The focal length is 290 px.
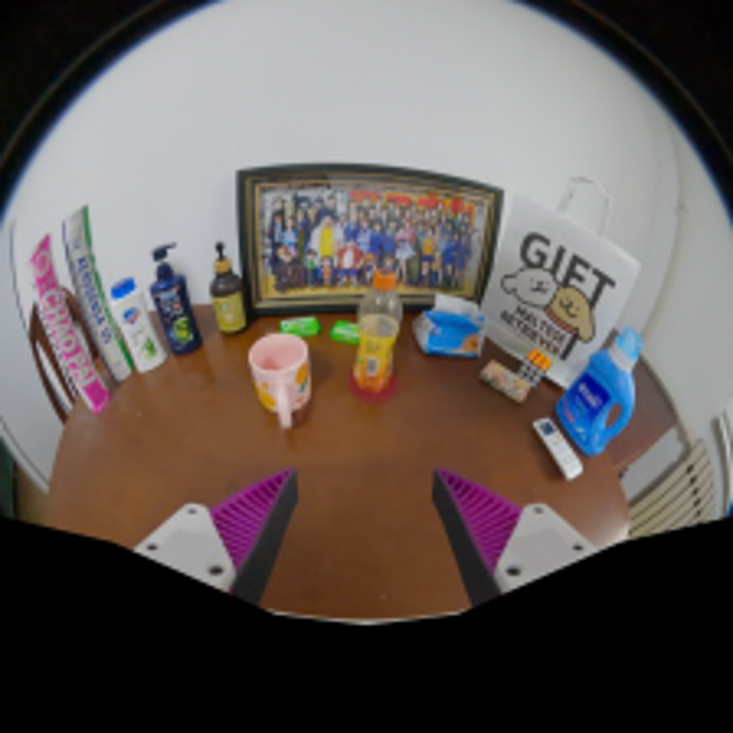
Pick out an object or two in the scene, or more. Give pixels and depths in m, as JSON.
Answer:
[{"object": "orange bottle", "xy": [377, 345], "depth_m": 0.428}, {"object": "small blue container", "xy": [453, 325], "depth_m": 0.574}, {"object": "white bag", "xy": [554, 283], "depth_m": 0.479}, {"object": "framed group photograph", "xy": [364, 237], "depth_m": 0.596}, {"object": "blue spray bottle", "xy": [597, 394], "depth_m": 0.388}, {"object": "pink cup", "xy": [283, 381], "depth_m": 0.400}]

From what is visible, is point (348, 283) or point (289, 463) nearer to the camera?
point (289, 463)

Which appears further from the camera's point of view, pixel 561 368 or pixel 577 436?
pixel 561 368

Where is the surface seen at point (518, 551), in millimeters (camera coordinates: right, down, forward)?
(48, 59, 66)

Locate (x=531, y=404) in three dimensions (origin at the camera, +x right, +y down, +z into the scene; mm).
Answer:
(333, 80, 511)

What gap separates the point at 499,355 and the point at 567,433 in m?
0.25

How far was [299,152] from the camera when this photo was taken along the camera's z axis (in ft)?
1.61

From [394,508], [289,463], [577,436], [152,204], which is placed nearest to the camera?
[394,508]

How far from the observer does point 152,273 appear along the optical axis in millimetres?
596

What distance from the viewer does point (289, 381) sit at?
41.0cm

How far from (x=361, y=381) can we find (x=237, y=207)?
17.33 inches

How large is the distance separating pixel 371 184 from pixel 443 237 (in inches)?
8.43

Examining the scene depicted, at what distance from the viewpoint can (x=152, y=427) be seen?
39.3 cm

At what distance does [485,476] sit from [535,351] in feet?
1.02

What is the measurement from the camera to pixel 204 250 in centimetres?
59.7

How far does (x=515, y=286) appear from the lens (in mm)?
553

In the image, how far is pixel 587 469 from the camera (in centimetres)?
39.0

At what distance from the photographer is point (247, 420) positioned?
0.44 metres
